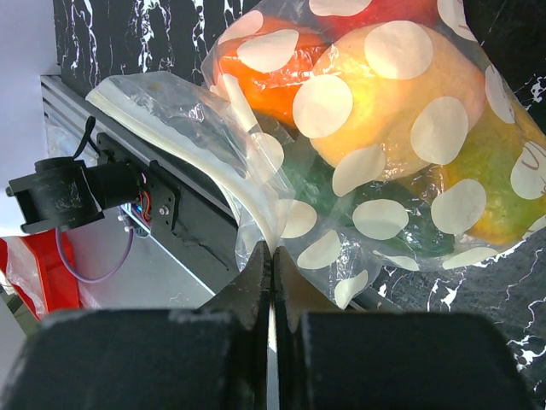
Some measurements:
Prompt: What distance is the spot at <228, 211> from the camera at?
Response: 0.413 m.

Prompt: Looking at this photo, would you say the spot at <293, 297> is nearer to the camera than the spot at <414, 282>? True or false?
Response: True.

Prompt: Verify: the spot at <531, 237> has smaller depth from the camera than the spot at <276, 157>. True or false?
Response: False.

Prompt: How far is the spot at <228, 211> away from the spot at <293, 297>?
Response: 0.331 m.

